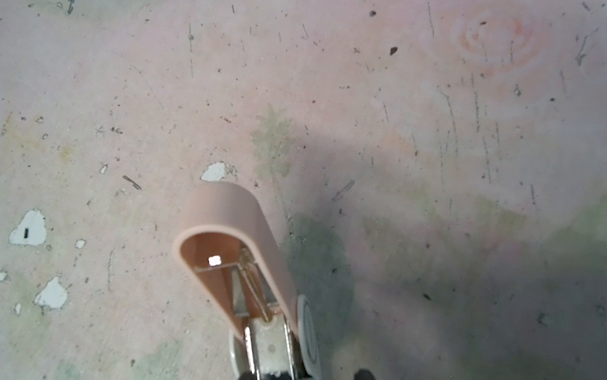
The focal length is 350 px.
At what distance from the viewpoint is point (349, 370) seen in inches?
5.36

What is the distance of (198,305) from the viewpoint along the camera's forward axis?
151 millimetres

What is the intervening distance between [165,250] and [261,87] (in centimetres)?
8.7

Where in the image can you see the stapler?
(231, 232)

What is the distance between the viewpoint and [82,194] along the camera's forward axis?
0.570ft

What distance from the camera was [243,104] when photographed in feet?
0.562

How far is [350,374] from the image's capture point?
13.6cm

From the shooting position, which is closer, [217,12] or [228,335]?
[228,335]

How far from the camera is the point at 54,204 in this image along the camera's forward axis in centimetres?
17.5

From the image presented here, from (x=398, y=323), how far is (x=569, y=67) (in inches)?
4.97

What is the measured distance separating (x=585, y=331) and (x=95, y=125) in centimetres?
23.4

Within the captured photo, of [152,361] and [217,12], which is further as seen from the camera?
[217,12]

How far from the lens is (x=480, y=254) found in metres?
0.139

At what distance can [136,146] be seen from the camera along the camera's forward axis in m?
0.175

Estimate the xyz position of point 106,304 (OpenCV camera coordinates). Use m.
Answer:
(-0.091, 0.049, 0.158)

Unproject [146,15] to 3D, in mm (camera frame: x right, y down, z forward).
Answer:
(-89, -92, 194)

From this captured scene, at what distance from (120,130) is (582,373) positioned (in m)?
0.221
